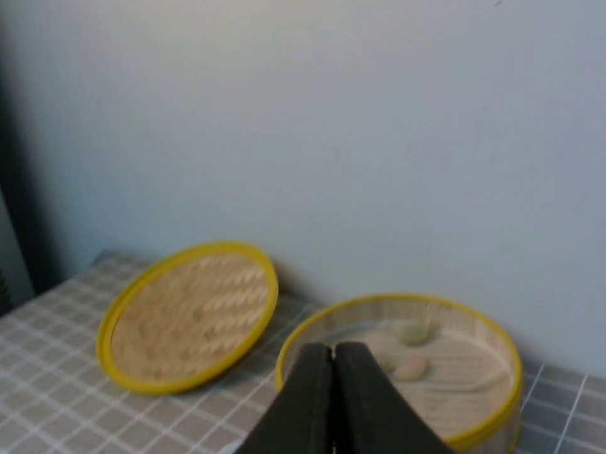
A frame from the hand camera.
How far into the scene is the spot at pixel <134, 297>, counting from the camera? ~35.2 inches
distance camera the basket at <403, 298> ~28.7 inches
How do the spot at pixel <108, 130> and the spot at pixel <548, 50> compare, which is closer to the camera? the spot at pixel <548, 50>
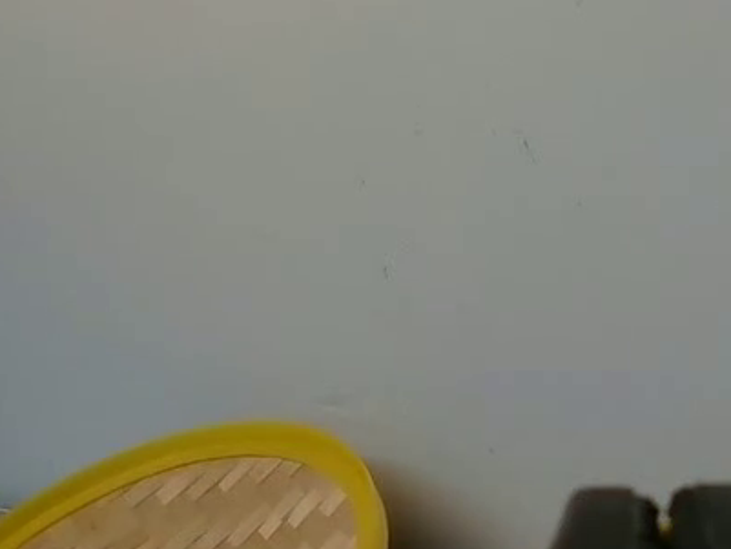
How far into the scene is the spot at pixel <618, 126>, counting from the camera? ~28.6 inches
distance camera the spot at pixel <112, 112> ~36.3 inches
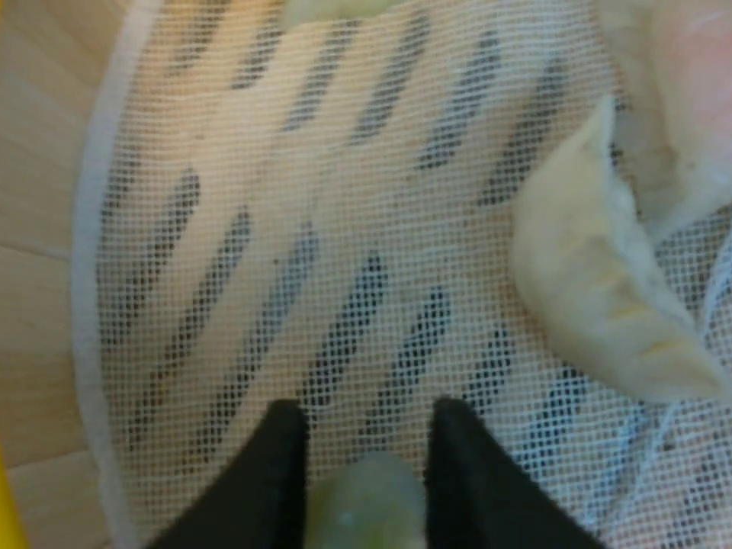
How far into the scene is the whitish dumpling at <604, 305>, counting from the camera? ~4.3 inches
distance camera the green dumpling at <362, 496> ~4.5 inches
